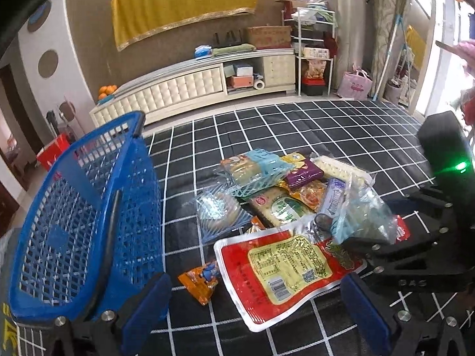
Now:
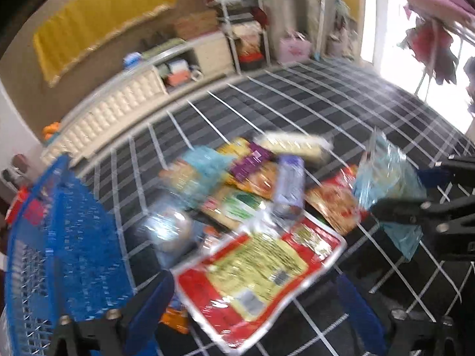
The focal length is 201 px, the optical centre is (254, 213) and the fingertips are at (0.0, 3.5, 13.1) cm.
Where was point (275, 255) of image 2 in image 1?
[309, 256]
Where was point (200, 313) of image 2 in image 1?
[232, 285]
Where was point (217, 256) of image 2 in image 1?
[260, 242]
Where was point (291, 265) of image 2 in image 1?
[320, 268]
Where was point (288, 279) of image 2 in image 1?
[315, 279]
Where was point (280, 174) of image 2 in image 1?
[327, 193]
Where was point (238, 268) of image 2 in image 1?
[276, 258]
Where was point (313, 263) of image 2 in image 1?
[338, 273]
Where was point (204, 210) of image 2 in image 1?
[253, 203]
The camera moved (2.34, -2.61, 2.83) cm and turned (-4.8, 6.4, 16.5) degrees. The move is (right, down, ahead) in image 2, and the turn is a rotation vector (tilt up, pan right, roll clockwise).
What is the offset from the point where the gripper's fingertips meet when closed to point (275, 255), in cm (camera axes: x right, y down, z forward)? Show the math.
Match in image 1: (309, 256)
Lens distortion: small
With the camera's turn undone = (309, 256) rotated by (4.8, -6.4, -16.5) degrees = (292, 224)
Parallax in y = 224 - 255 = -31 px
Pixels from centre = 224 - 213 = 11 px
Depth = (focal length * move down - pixels from centre * move ahead) / parallax = (201 * (-2.61) - 11 * 2.83) / (-31) = (-524.61 - 31.13) / (-31) = -555.74 / (-31) = 17.9 cm
Right of the camera = (x - centre x) * depth / focal length = (275 - 254) * 17.9 / 201 = 1.9 cm
Down from the camera = (y - centre y) * depth / focal length = (255 - 213) * 17.9 / 201 = 3.7 cm
From the fingertips = (right, down, depth) - fingertips = (1.9, 3.7, 17.9) - (0.0, 3.5, 13.1) = (1.9, 0.2, 4.8) cm
Would closing now pinch that exact spot? no
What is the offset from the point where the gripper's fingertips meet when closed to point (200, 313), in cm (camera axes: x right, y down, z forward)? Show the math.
Match in image 1: (232, 285)
Lens distortion: too large to triangulate
Estimated depth: about 14.8 cm
Right of the camera: about -4.6 cm
Down from the camera: about 8.3 cm
From the fingertips = (right, down, depth) - fingertips = (-4.6, 8.3, 14.8) - (0.0, 3.5, 13.1) = (-4.6, 4.8, 1.7) cm
Would closing now pinch that exact spot? no
